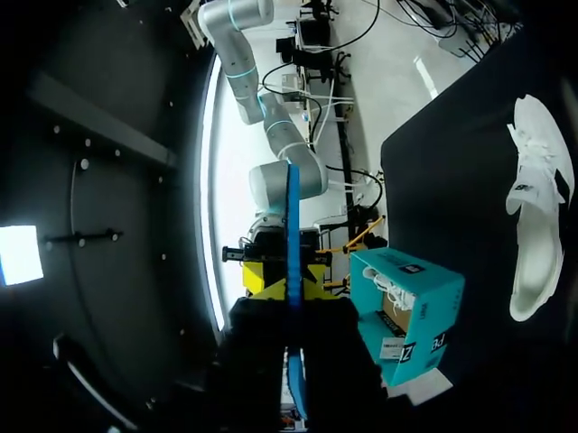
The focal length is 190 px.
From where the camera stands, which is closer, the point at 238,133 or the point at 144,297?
the point at 144,297

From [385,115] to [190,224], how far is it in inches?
130.41

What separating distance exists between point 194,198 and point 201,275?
128.2 centimetres

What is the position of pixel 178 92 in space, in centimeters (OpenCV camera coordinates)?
(-241.0, -251.7, 286.1)

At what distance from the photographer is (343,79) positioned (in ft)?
9.03

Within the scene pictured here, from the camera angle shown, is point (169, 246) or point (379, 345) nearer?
point (379, 345)

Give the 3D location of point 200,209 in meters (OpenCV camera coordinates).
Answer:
(-1.469, -0.038, 2.755)

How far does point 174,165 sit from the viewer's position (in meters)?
2.77

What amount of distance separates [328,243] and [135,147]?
3.29 m

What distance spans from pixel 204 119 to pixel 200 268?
2533 millimetres

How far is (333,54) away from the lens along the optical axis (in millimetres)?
2642

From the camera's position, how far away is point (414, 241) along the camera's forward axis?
1.580 ft

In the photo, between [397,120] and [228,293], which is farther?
[228,293]

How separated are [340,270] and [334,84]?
359.4 cm

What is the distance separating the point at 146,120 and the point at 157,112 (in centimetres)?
37.2

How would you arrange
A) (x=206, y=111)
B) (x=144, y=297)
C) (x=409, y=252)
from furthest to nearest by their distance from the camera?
(x=206, y=111) → (x=144, y=297) → (x=409, y=252)

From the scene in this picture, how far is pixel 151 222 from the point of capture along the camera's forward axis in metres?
2.50

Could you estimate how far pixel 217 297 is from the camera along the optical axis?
280.2 centimetres

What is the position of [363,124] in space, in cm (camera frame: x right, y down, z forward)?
(100.6, -126.2, 238.5)

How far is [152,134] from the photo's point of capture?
2421 mm

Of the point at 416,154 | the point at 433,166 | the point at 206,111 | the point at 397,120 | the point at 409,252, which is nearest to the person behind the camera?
the point at 433,166

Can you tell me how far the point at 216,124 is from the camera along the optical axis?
3236mm

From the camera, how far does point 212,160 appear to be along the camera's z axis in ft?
10.61
